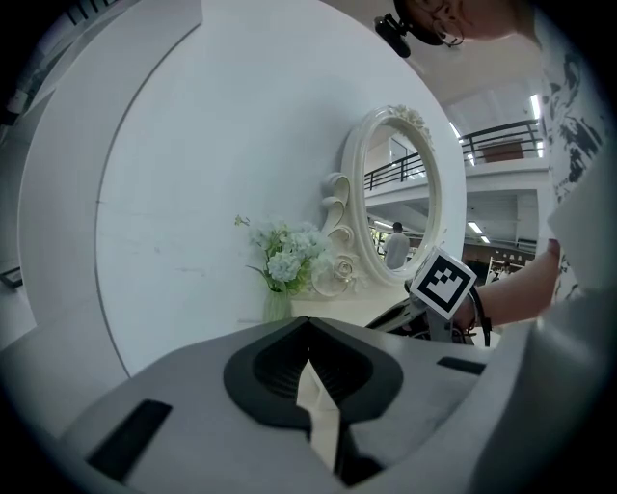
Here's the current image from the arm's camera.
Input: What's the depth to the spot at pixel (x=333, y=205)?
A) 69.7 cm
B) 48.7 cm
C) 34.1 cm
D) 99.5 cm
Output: C)
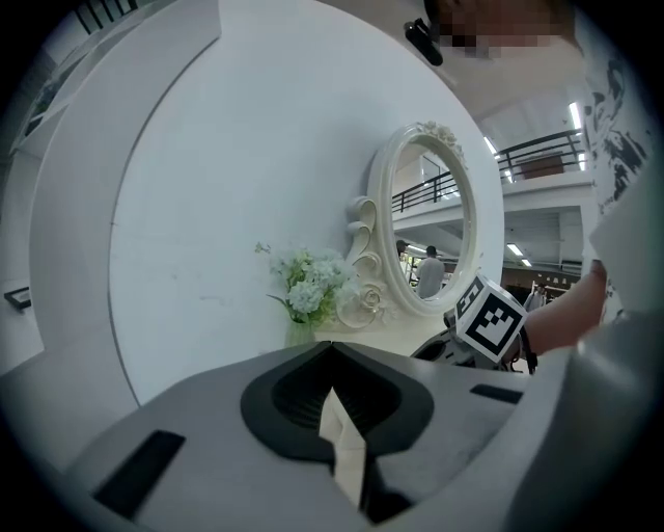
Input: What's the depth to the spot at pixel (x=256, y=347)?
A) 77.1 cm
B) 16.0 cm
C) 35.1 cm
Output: C)
